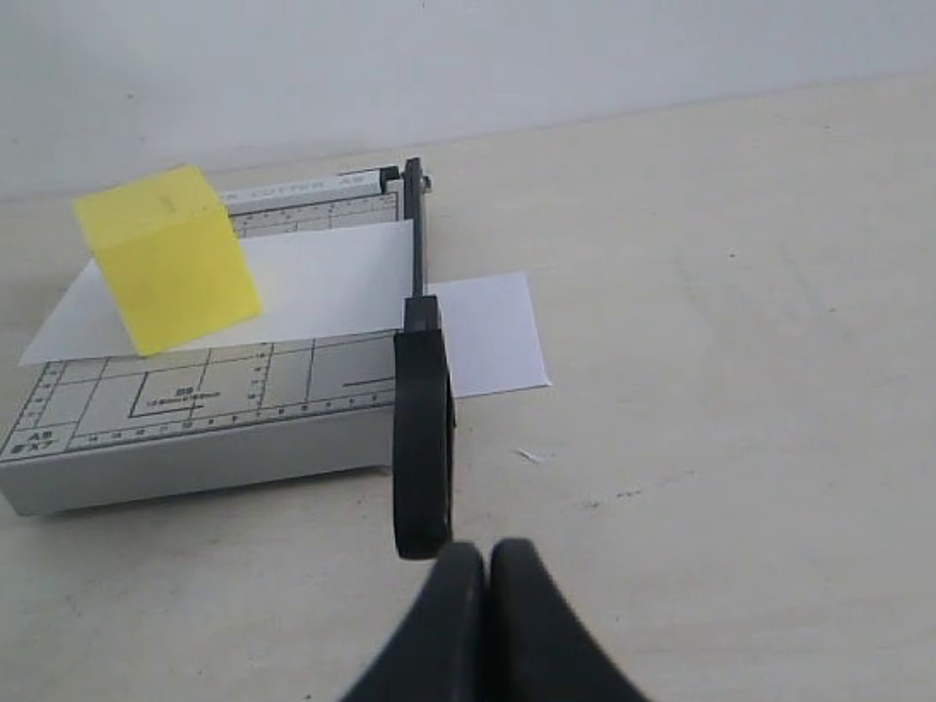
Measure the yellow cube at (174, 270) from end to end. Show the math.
Physical span ≈ 8.0 cm
Edges: (139, 182), (200, 335)
Span in the image = sqrt((200 - 139)^2 + (335 - 182)^2) = 165 px
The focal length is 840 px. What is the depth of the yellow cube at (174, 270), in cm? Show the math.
Distance from the camera = focal length * physical span / span in the image = 840 * 8.0 / 165 = 40.7 cm
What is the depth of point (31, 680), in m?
0.316
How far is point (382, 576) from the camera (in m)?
0.333
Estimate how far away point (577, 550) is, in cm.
33.0
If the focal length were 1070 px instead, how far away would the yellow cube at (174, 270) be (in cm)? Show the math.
Distance from the camera = focal length * physical span / span in the image = 1070 * 8.0 / 165 = 51.9 cm
